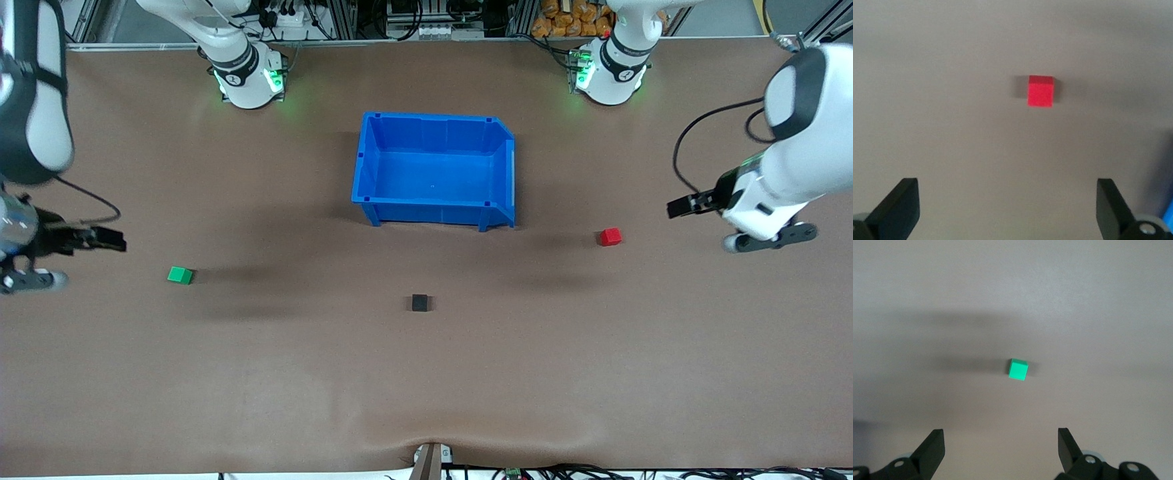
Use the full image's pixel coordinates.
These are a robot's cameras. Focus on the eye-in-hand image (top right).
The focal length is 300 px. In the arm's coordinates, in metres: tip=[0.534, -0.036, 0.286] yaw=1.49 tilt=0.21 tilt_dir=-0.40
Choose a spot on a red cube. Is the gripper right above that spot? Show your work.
Red cube: at (1040, 91)
Spot straight below the gripper: (1033, 70)
Error right in the picture ≈ 0.012 m
Error up in the picture ≈ -0.020 m
Picture right, in the arm's axes = (cos(yaw), sin(yaw)) = (cos(1.49), sin(1.49)) = (0.081, 0.997)
Picture up, in the arm's axes = (-sin(yaw), cos(yaw)) = (-0.997, 0.081)
Move = error right · picture right + error up · picture up = 0.012 · (0.081, 0.997) + (-0.020) · (-0.997, 0.081) = (0.021, 0.010) m
New position = tip + move = (0.534, -0.036) + (0.021, 0.010) = (0.555, -0.026) m
Distance to move = √(0.021² + 0.010²) = 0.023 m
Lined up (within 0.02 m)? 0.023 ≥ 0.02, so no
